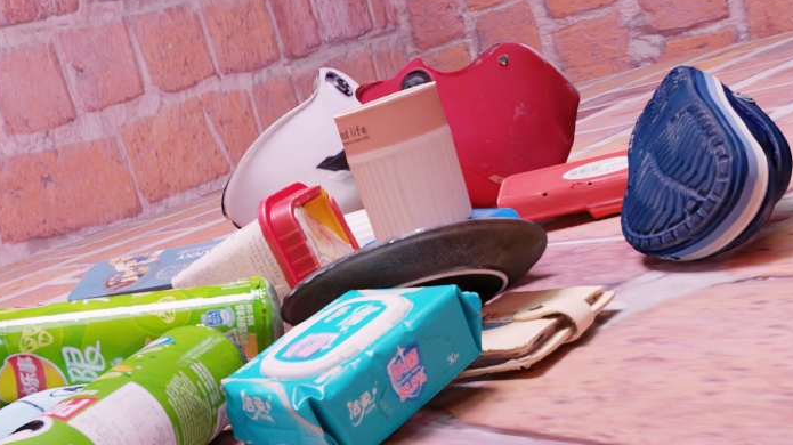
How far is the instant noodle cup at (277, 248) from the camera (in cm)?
82.8
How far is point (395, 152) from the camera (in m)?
0.781
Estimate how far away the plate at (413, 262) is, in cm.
67.7
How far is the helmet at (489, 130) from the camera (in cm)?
111.7
